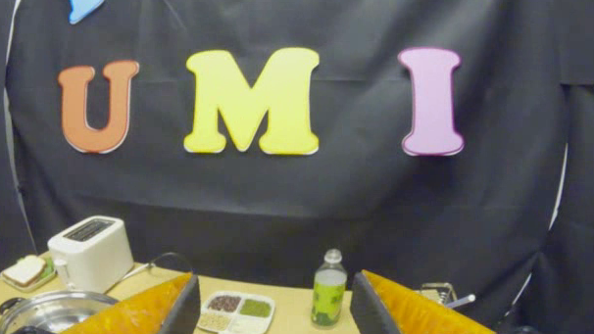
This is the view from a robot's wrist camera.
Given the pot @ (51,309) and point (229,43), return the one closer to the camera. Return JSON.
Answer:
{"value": "pot @ (51,309)"}
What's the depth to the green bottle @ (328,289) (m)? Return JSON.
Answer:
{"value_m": 0.528}
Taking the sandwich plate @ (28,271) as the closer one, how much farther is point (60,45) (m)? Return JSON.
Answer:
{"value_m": 0.233}
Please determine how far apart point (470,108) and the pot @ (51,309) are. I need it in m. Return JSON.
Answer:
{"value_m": 1.054}
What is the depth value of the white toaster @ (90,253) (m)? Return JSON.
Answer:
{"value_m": 0.564}
